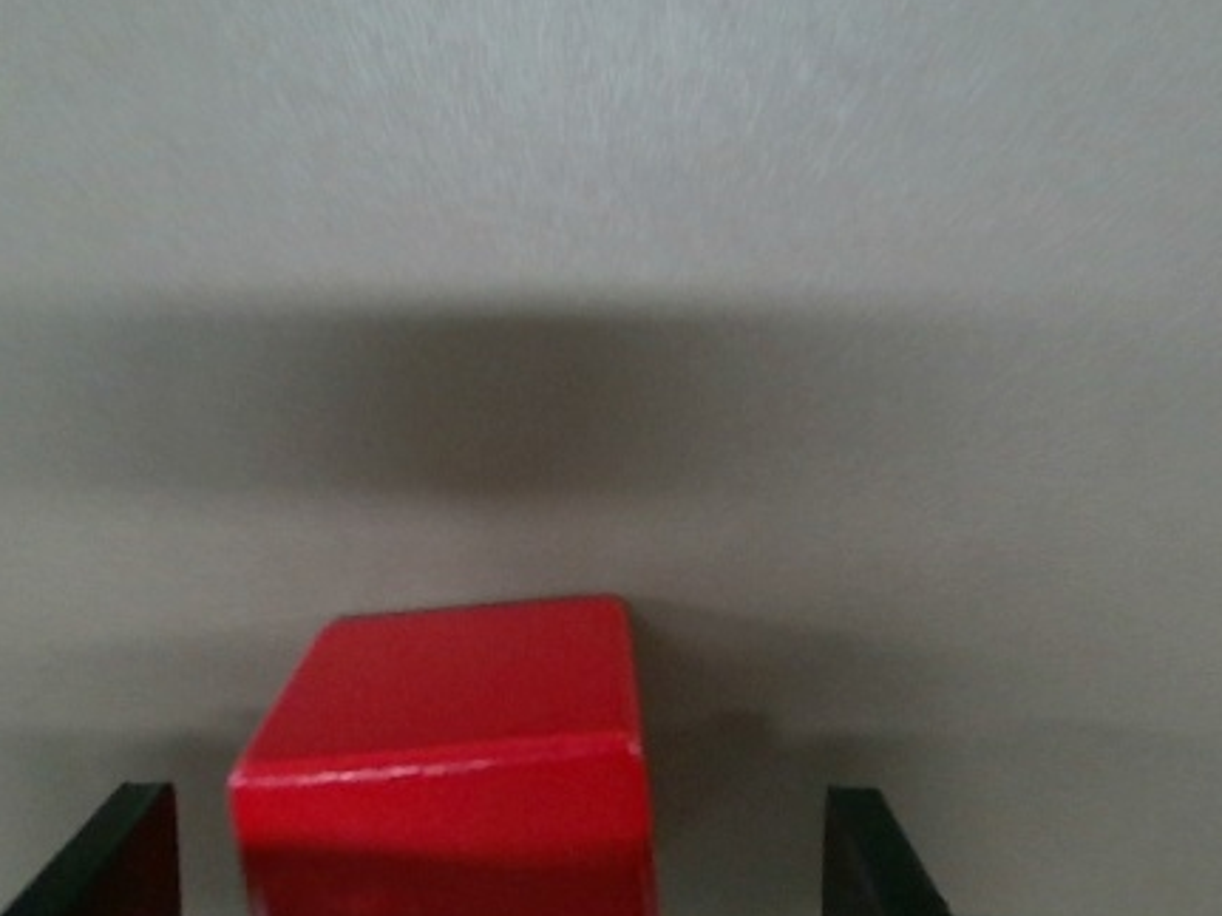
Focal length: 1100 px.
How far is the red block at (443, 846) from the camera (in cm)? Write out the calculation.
Physical span ≈ 4.8 cm
Opposite edges: (244, 864), (651, 828)
Span in pixels = √((651 − 244)² + (864 − 828)²) = 409 px
Depth = focal length × physical span / span in pixels = 1100 × 4.8 / 409 = 12.9 cm
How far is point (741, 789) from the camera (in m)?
0.18
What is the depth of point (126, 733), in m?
0.18
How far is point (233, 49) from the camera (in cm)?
15.9
